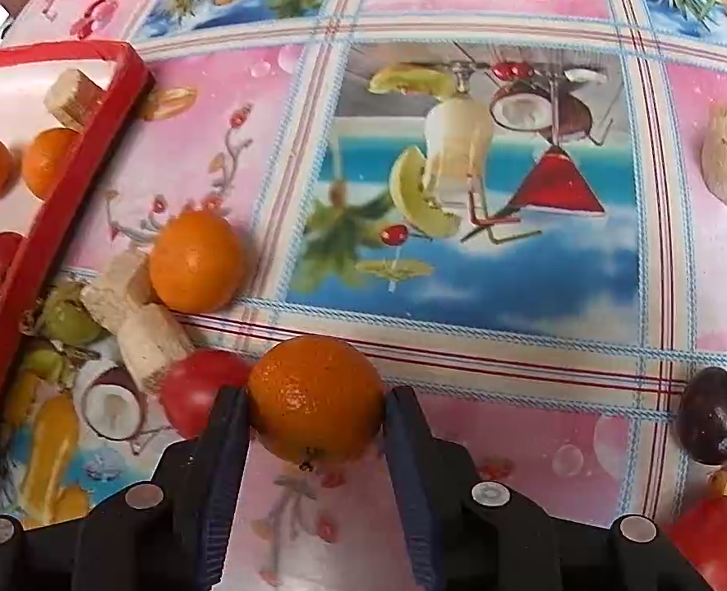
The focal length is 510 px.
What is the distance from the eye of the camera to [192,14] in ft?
0.837

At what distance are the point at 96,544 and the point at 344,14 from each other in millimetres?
244

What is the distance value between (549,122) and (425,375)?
10.9cm

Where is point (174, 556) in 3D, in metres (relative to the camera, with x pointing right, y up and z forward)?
(-0.029, -0.042, 0.069)

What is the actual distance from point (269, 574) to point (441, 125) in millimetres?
175

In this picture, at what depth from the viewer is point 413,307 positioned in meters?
0.168

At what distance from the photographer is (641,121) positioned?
0.173 meters

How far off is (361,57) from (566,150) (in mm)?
100

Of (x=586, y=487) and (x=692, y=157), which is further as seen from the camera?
(x=692, y=157)

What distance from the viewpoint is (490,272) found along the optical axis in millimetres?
167

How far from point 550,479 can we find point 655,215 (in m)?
0.099

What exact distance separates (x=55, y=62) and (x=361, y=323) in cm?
24.5

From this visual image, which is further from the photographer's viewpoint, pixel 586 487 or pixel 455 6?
pixel 455 6

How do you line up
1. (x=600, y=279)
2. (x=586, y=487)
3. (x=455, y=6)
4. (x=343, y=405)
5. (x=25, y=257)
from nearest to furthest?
(x=343, y=405), (x=586, y=487), (x=600, y=279), (x=25, y=257), (x=455, y=6)

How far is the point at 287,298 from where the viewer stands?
17.8 centimetres

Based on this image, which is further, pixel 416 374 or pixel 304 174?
pixel 304 174

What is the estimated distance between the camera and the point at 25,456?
17.7 centimetres

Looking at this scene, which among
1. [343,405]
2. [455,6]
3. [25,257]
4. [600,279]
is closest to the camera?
[343,405]

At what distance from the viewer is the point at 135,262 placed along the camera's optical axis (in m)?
0.172

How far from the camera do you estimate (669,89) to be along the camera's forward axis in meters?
0.175

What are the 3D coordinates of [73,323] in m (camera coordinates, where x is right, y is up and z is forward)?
(-0.110, -0.012, 0.170)

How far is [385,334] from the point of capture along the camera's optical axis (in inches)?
6.57

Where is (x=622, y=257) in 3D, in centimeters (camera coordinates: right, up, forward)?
(9.0, 1.2, 15.9)
